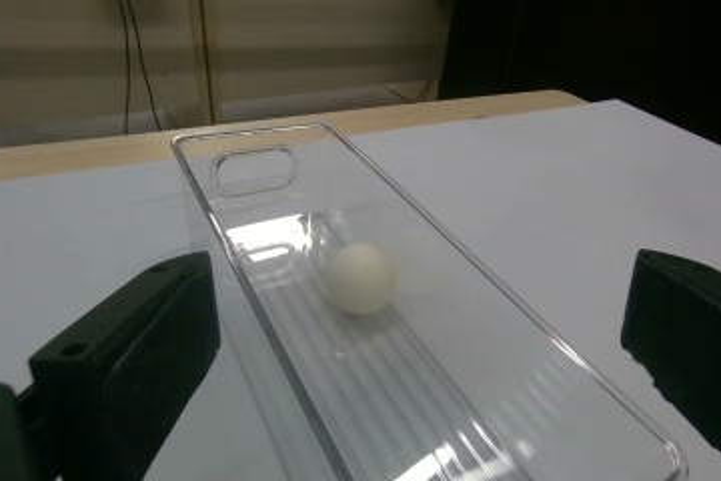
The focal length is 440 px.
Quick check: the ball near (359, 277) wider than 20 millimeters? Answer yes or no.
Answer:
yes
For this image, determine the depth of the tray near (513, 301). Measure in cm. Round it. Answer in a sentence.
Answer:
Measured from the camera, the tray near (513, 301) is 18 centimeters away.
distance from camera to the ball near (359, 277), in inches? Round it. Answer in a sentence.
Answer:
The distance from the camera to the ball near (359, 277) is 9 inches.
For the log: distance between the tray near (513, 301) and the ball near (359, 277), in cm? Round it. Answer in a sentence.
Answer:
The straight-line distance between the tray near (513, 301) and the ball near (359, 277) is 8 centimeters.
